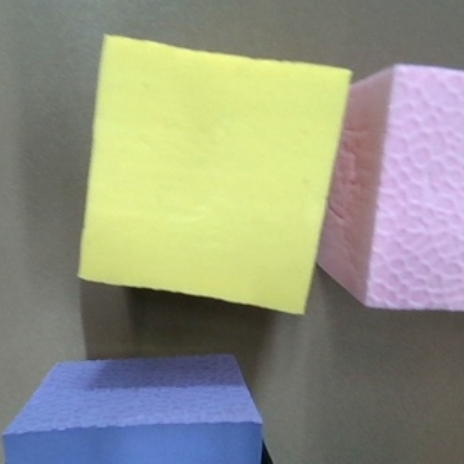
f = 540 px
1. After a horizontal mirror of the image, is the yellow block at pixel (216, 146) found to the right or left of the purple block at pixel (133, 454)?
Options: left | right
left
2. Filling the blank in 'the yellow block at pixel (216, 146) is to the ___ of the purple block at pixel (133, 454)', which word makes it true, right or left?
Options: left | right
right
